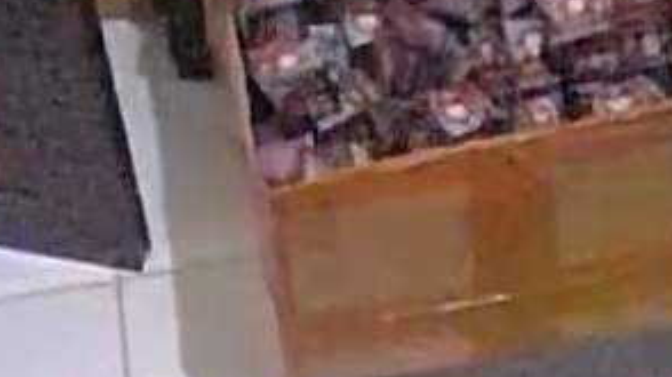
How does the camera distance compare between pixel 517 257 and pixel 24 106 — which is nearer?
pixel 517 257

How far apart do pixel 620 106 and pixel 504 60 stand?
0.383 ft

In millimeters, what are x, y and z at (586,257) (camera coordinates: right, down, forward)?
(233, 64, 1418)

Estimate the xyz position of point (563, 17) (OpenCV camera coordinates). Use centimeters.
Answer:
(21.1, -15.9, 140.3)

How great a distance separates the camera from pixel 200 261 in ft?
6.244

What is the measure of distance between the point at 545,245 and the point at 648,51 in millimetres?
206

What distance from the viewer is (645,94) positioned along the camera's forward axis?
1403 millimetres

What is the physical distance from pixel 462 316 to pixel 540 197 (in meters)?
0.160

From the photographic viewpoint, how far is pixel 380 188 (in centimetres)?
135.0

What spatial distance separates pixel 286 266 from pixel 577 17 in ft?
1.168

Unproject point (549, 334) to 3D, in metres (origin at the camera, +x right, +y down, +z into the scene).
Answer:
(0.205, 0.140, 1.460)

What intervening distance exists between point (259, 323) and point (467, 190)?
0.636m

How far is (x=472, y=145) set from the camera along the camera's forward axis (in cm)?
131.7

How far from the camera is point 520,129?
1.330 m

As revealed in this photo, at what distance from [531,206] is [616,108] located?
13.0 cm

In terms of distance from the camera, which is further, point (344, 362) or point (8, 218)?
point (8, 218)

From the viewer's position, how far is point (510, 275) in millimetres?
1425

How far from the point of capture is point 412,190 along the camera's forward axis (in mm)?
1352

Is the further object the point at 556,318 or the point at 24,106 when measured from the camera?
the point at 24,106

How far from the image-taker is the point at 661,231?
1409 mm

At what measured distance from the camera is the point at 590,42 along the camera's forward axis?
1.401m
